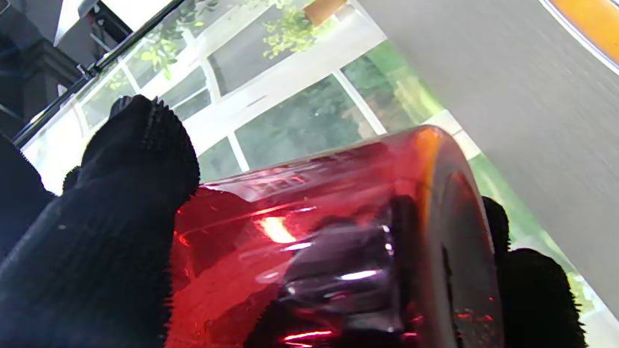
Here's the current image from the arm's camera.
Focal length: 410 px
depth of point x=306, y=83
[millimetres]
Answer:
About 732 mm.
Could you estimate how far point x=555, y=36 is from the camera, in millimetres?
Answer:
About 255 mm.
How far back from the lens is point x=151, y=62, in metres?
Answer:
About 0.98 m.
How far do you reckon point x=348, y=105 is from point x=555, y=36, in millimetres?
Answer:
About 411 mm.
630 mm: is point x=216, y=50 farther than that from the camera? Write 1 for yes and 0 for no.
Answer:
1
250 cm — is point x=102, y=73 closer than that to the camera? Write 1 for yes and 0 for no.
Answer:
1
